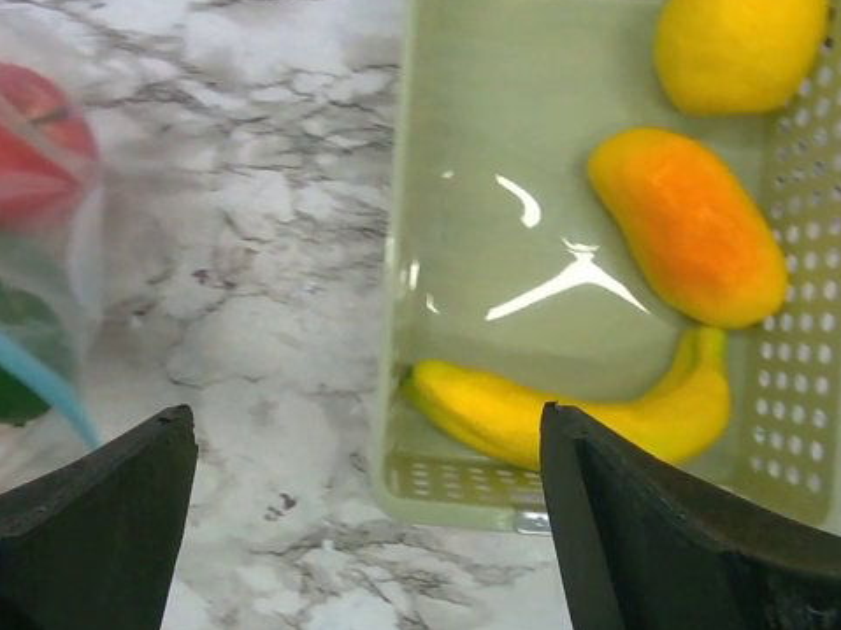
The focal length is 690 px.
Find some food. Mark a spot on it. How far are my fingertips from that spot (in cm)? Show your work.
Where the fingertips would meet: pixel (369, 425), depth ≈ 14.9 cm
Food: pixel (704, 250), depth ≈ 32.9 cm
Ahead = object depth - fingertip depth = 32.9 - 14.9 = 18.0 cm
Right of the fingertips ≈ 15.4 cm
Down from the fingertips ≈ -6.0 cm
Distance = sqrt(ahead^2 + right^2 + down^2) = sqrt(18.0^2 + 15.4^2 + (-6.0)^2) = 24.4 cm
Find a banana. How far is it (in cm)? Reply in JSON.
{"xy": [480, 408], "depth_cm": 32.2}
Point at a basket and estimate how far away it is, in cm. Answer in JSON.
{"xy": [534, 14], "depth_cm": 38.2}
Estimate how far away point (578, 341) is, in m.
0.382
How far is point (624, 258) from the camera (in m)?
0.381
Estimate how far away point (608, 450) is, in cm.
11.2
